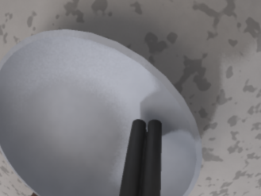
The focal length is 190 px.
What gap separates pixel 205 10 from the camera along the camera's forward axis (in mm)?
93

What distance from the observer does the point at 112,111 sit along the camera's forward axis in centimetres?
12.3

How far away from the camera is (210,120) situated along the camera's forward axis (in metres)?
0.118

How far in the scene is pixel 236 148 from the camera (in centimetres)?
12.3

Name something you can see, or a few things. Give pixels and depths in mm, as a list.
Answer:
- bowl (87,121): 130 mm

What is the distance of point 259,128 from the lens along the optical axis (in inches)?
4.48

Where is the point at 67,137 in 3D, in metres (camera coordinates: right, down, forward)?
(-0.050, 0.031, 0.139)

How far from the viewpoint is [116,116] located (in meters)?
0.124

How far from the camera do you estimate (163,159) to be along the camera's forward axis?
12.0cm

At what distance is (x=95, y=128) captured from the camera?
0.131 metres
